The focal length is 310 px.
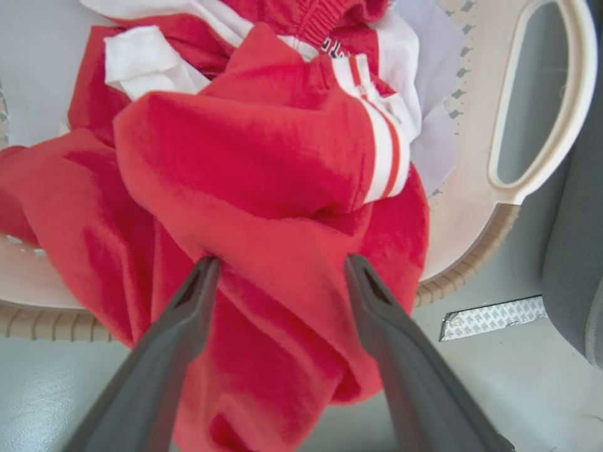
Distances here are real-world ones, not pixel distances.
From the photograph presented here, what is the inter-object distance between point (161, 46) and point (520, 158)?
41.7 cm

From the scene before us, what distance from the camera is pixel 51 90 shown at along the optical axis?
0.158m

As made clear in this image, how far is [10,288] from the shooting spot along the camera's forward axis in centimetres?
11.0

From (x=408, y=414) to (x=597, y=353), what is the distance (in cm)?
40.9

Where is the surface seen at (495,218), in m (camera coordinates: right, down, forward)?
(0.102, -0.004, 0.168)

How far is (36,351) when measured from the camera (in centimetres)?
24.3

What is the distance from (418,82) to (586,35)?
0.294ft

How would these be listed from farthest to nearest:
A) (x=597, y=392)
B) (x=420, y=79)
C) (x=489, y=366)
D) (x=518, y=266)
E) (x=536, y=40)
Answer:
(x=597, y=392) → (x=489, y=366) → (x=518, y=266) → (x=536, y=40) → (x=420, y=79)

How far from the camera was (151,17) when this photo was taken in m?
0.157

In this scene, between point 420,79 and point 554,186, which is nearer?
point 420,79

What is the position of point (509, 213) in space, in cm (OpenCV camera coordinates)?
(10.7, -0.6, 16.5)

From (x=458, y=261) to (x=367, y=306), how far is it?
0.105 meters

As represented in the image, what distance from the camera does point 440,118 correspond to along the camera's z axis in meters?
0.202

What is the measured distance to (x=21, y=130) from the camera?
0.158m

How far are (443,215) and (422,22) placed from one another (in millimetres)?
129

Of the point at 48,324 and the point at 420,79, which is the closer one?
the point at 48,324

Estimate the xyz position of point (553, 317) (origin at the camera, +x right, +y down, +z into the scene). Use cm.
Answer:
(30.9, 11.3, 38.5)

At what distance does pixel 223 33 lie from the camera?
162mm

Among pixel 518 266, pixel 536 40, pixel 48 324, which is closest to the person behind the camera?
pixel 48 324

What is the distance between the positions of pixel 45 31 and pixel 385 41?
0.639 feet

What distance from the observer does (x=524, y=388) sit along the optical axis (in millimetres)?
498

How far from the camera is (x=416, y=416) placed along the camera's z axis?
60mm

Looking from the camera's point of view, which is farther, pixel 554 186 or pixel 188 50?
pixel 554 186
